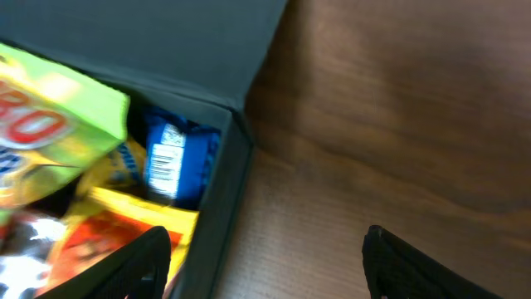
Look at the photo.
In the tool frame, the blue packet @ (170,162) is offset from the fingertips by 0.05 meters left, 0.01 meters up and 0.05 meters forward.
